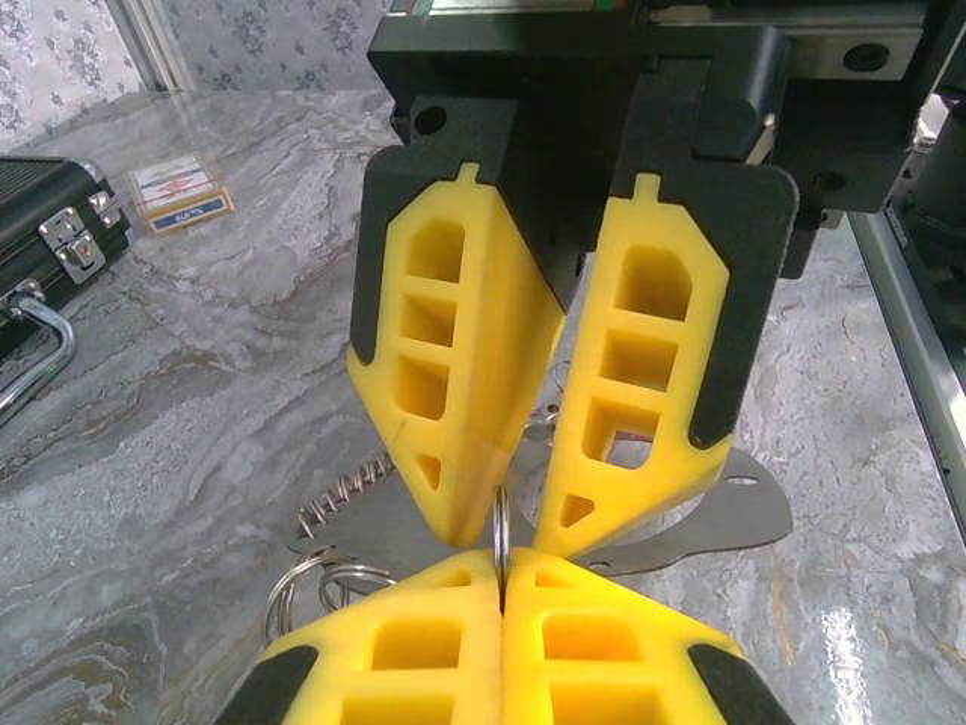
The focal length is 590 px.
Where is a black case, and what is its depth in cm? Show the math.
Position in the image: (65, 225)
Opposite edges: (64, 159), (64, 304)
Apparent span = 304 - 159 = 145 px
Real span ≈ 9.0 cm
Distance from the camera = focal length · real span / apparent span = 590 · 9.0 / 145 = 36.6 cm
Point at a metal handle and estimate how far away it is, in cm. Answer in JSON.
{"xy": [24, 302], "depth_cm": 31.9}
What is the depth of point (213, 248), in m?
0.399
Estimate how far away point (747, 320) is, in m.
0.082
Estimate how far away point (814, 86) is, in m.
0.099
